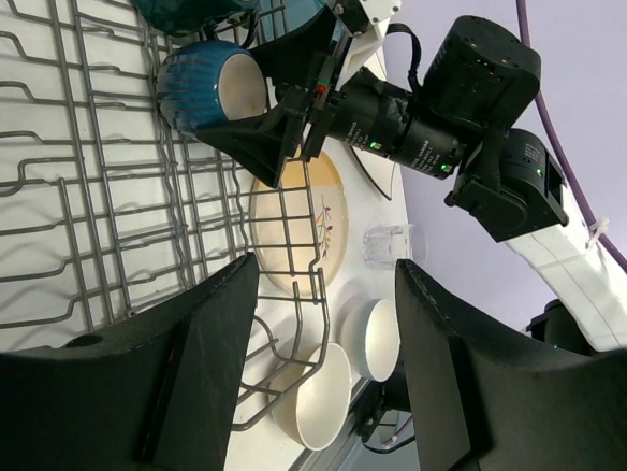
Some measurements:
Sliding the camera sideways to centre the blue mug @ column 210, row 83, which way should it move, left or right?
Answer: left
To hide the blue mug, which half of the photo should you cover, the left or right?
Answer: left
